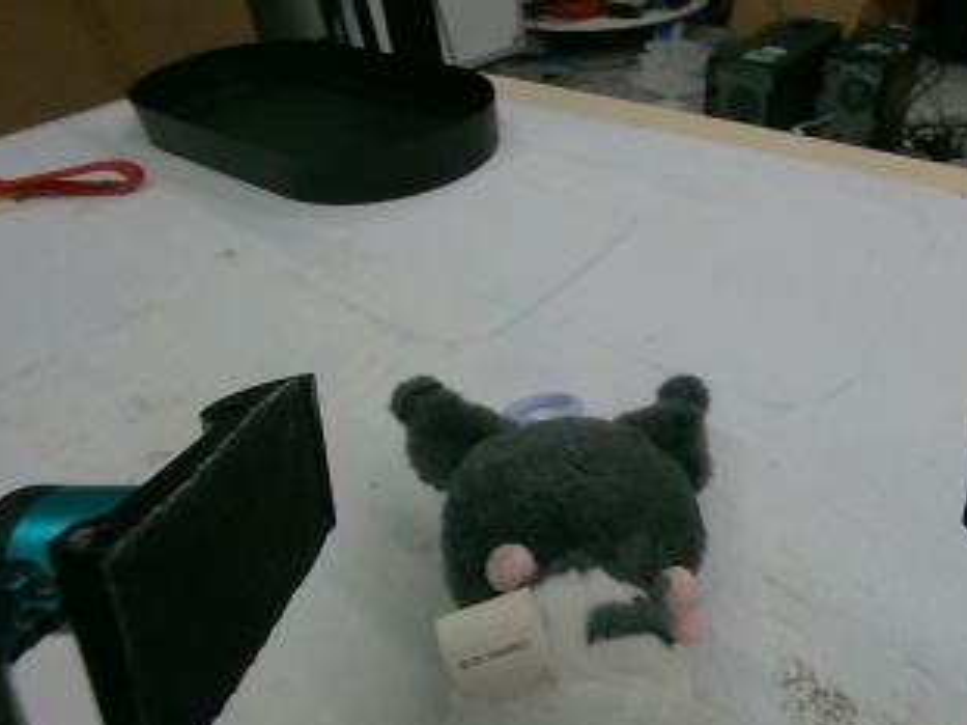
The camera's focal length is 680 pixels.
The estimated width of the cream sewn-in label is 0.7 in.
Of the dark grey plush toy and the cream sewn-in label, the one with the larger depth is the dark grey plush toy.
